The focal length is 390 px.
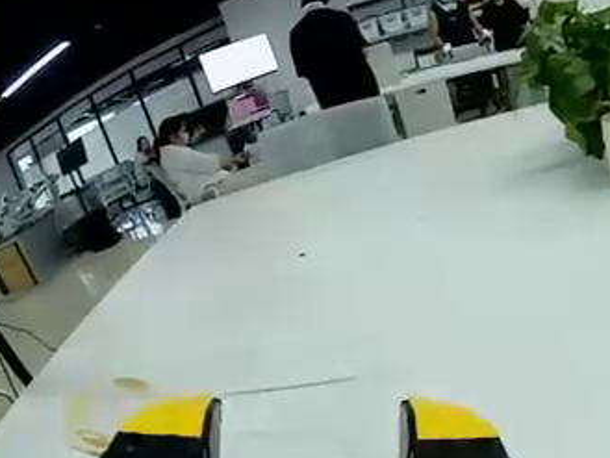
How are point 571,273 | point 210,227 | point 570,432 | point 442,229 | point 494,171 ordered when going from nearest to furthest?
1. point 570,432
2. point 571,273
3. point 442,229
4. point 494,171
5. point 210,227

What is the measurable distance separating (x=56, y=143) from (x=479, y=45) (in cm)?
576.5

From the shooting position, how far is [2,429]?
42.3 cm

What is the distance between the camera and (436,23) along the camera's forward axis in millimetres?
3462

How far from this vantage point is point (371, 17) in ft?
14.326

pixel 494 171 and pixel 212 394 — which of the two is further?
pixel 494 171

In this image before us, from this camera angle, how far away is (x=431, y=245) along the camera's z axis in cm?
54.0

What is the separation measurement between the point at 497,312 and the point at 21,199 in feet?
18.134

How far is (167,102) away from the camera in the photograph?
5082 mm

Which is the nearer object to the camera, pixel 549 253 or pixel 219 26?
pixel 549 253

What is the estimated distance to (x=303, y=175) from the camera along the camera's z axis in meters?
1.212

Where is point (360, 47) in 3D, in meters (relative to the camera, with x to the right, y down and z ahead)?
(0.366, -1.187, 2.340)

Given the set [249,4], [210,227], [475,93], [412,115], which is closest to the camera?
[210,227]

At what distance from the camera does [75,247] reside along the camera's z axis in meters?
4.521

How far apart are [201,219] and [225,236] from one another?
0.925ft

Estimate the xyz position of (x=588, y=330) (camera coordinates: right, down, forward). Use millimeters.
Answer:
(262, 98, 284)

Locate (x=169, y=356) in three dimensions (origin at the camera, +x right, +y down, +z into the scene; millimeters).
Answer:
(-189, 181, 504)

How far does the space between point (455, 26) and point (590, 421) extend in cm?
418.0

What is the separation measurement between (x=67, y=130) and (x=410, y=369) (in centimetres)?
611.7

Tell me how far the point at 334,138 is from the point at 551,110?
74.1cm

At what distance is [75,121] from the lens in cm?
494.8

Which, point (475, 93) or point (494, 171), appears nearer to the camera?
point (494, 171)

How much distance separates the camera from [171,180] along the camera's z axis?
2429 mm
